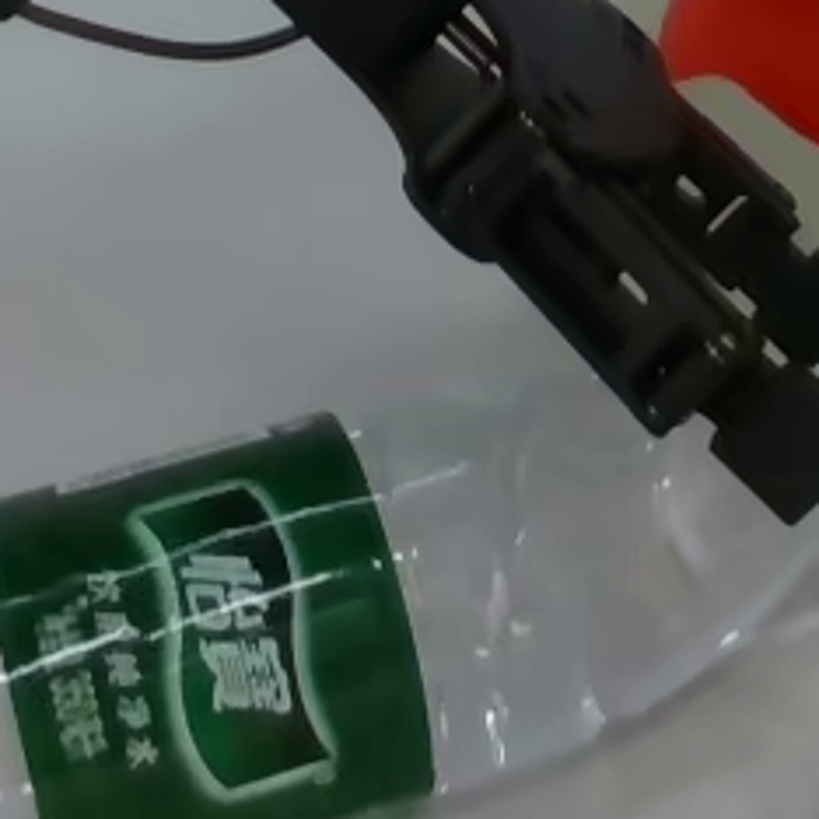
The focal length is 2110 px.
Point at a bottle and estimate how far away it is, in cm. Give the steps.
Pixel: (68, 698)
Endpoints: (327, 418), (428, 800)
Size in pixels = sqrt((428 - 327)^2 + (800 - 418)^2) = 395 px
Real size: about 5.7 cm
Distance from the camera = focal length * real size / size in pixels = 2110 * 5.7 / 395 = 30.4 cm
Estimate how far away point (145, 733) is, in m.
0.281
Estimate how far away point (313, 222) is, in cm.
52.9
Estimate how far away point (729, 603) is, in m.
0.336
